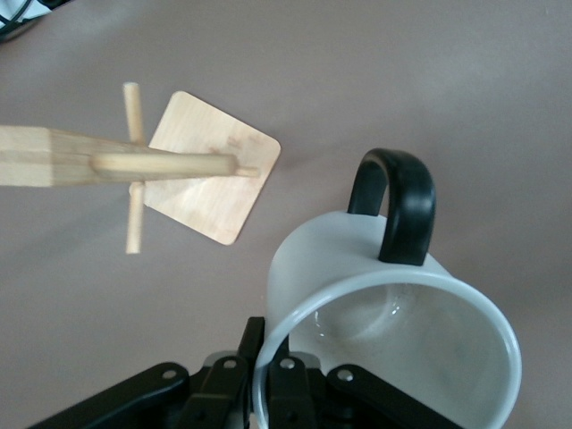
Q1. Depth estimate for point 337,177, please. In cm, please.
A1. 48.5 cm.

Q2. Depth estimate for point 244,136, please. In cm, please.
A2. 46.8 cm.

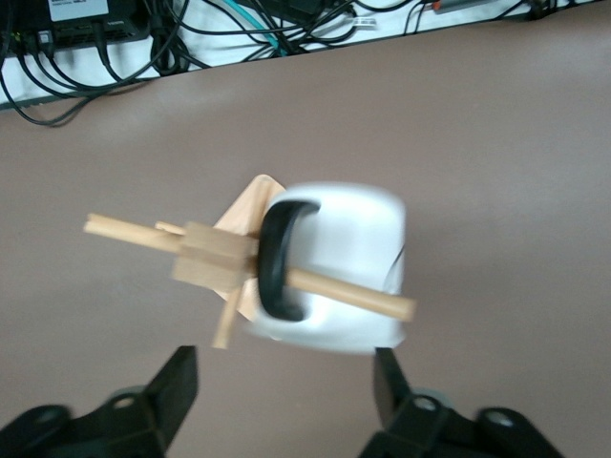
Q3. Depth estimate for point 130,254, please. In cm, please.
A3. 49.0 cm.

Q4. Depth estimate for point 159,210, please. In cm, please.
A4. 49.5 cm.

